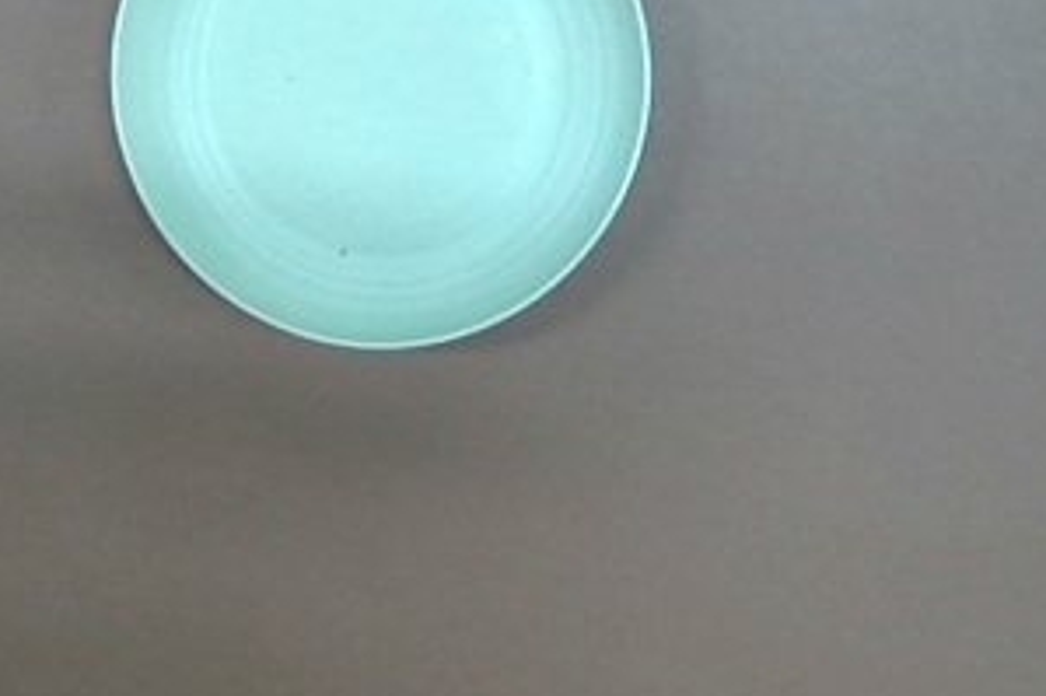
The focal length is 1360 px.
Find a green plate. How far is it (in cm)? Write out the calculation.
Pixel: (383, 54)
Edges: (113, 76), (648, 76)
Apparent span = 648 - 113 = 535 px
True span: about 22.5 cm
Distance from the camera = focal length * true span / apparent span = 1360 * 22.5 / 535 = 57.2 cm
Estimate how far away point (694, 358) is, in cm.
59.9
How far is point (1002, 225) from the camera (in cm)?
58.4
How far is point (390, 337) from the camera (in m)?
0.582
